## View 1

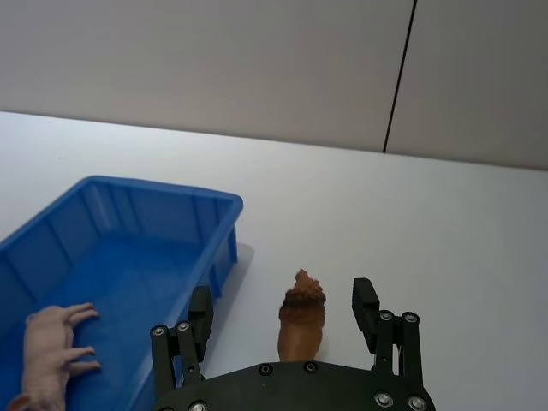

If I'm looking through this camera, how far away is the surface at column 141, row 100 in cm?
60.3 cm
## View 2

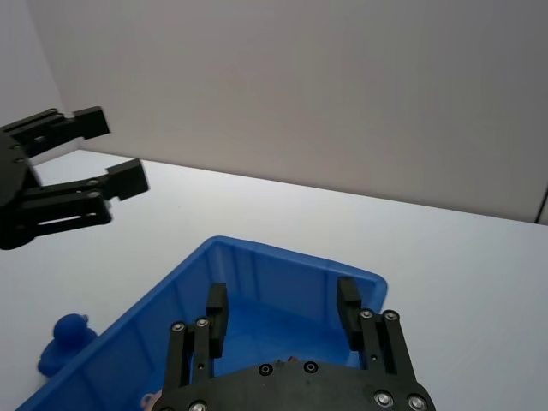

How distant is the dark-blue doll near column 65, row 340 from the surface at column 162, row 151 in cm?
48.5 cm
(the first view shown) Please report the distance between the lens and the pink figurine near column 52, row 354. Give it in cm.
24.3 cm
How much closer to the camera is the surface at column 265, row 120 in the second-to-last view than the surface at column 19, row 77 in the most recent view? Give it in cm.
12.1 cm
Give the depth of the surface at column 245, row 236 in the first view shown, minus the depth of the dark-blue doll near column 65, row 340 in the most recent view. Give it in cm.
9.2 cm
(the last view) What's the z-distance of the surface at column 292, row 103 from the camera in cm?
53.1 cm
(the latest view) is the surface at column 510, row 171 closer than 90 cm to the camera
yes
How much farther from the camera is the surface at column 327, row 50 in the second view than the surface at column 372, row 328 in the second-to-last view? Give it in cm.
32.0 cm
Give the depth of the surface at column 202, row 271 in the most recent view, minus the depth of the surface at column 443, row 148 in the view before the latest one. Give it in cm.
-19.0 cm
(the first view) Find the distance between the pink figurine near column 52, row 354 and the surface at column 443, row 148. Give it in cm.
54.2 cm
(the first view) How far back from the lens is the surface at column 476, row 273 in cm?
34.2 cm
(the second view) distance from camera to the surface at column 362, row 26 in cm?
43.4 cm
